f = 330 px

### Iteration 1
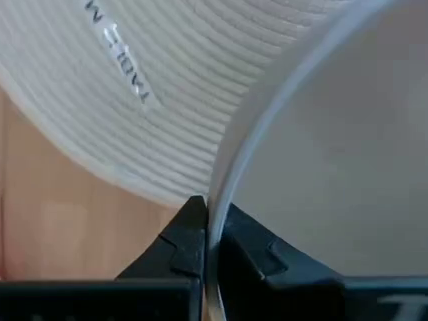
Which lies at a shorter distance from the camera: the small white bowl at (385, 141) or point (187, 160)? the small white bowl at (385, 141)
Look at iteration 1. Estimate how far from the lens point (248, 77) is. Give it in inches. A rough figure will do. 6 in
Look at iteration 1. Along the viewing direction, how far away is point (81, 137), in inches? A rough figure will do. 6 in

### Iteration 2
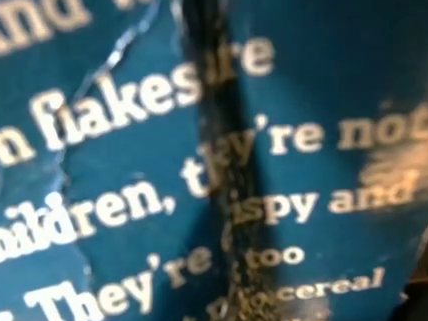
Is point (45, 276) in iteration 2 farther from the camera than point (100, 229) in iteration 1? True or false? false
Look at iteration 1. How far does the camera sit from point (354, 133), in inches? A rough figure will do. 5 in

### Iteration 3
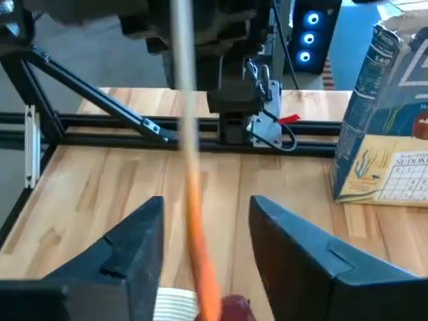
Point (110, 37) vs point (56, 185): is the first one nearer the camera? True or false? false
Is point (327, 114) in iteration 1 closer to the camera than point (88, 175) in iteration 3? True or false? true
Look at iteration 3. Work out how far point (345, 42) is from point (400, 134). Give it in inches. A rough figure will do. 73 in
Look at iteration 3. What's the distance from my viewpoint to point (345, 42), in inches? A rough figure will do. 81 in
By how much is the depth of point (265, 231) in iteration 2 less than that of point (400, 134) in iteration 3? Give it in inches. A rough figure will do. 14 in
